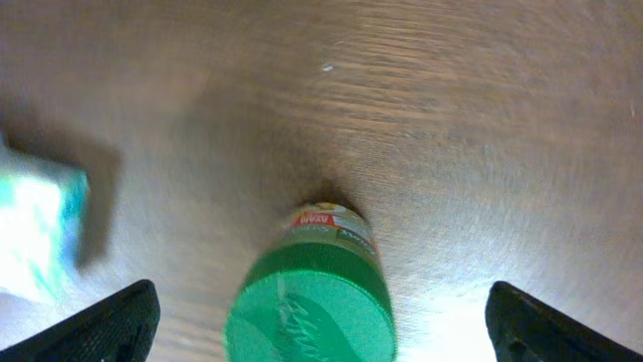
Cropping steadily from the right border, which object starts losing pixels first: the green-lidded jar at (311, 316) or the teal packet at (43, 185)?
the green-lidded jar
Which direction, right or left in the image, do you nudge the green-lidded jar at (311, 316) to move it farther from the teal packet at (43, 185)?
right
